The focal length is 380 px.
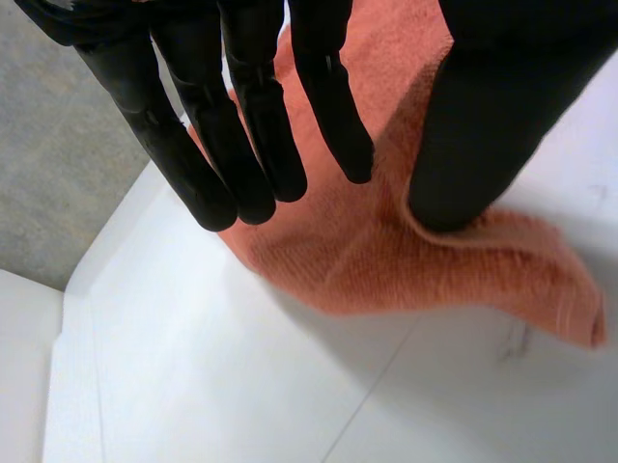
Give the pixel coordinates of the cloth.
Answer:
(386, 241)

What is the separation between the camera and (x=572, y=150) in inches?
4.68

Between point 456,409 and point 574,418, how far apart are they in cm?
2.8

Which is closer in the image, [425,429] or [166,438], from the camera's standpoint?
[425,429]

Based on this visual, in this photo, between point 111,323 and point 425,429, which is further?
point 111,323

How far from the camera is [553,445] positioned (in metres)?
0.09

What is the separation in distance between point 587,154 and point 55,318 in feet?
1.80

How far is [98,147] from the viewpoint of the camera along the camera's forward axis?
1.756 feet

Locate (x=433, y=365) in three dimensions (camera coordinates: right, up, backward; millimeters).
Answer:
(38, -41, -118)

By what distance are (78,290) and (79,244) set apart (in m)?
0.12

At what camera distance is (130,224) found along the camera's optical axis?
45.5cm

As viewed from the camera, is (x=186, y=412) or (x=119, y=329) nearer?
(x=186, y=412)

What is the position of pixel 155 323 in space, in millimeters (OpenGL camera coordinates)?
(-108, -62, -265)

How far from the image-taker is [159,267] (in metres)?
0.31

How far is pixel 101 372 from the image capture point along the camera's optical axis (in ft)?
0.94

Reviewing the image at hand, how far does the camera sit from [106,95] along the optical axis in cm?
52.2

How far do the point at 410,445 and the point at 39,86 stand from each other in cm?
58.7

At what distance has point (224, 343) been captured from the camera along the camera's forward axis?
19.7cm
